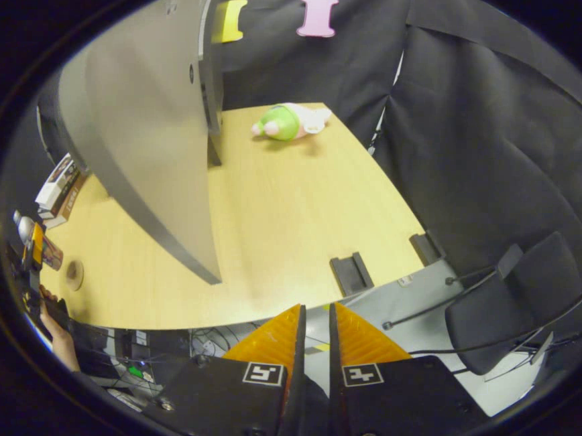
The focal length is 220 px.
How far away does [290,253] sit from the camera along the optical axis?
392 millimetres

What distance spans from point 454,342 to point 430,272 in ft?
2.235

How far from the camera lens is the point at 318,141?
61.2 cm

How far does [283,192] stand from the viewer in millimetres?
479

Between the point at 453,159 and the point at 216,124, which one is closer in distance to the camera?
the point at 216,124

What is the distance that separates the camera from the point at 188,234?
0.167m

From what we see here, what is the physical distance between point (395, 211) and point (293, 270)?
285mm

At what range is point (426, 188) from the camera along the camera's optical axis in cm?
109.0

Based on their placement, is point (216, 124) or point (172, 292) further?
point (216, 124)

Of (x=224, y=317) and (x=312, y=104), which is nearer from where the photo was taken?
(x=224, y=317)

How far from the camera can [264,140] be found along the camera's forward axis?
604 mm

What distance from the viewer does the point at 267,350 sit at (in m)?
0.085

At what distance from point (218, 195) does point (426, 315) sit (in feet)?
4.280

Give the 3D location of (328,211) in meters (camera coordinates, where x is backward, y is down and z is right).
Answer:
(-0.455, -0.016, 0.078)

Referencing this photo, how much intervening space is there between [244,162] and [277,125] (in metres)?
0.140

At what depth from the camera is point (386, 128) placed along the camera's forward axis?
3.759 ft

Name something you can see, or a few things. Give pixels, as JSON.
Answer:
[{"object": "open door", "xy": [149, 144]}, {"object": "coaster", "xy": [74, 274]}, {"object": "bottle", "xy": [25, 228]}]

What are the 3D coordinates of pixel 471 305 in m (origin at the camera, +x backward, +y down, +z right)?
(-0.603, 0.417, 0.743)
